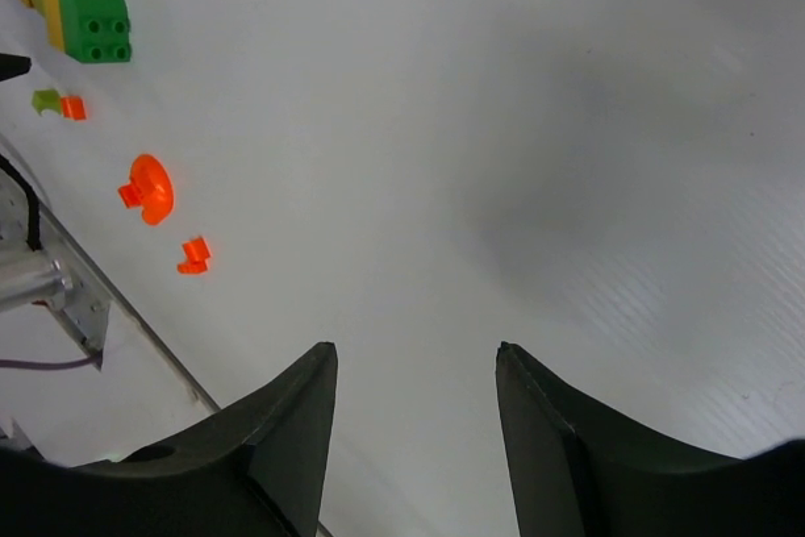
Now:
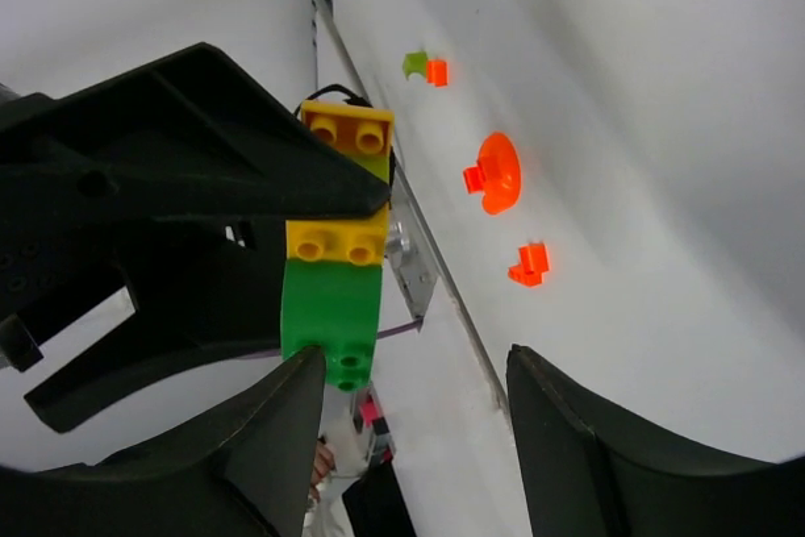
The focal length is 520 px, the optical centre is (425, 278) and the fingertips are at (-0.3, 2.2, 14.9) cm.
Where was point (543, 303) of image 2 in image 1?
[214, 285]
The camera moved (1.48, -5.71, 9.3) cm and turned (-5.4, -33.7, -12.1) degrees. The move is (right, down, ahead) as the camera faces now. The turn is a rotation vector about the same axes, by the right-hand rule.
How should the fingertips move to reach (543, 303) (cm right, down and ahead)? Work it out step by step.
Same point in image 1: (214, 285)
Lens distortion: small
With the camera's turn undone = (214, 285) rotated by (5.4, 33.7, 12.1) degrees = (538, 226)
Parallax in y = 226 - 303 = -77 px
Pixels from centre = 226 - 278 = -52 px
Depth = (focal length * move down - pixels from centre * move ahead) / parallax = (520 * (-5.71) - (-52) * 9.3) / (-77) = (-2969.2 - (-483.6)) / (-77) = -2485.6 / (-77) = 32.3 cm
Right of the camera = (x - centre x) * depth / focal length = (543 - 425) * 32.3 / 520 = 7.3 cm
Down from the camera = (y - centre y) * depth / focal length = (303 - 278) * 32.3 / 520 = 1.6 cm
From the fingertips = (right, down, depth) - fingertips = (7.3, 1.6, 32.3) - (-0.3, 2.2, 14.9) = (7.6, -0.6, 17.4) cm
Between the fingers? no
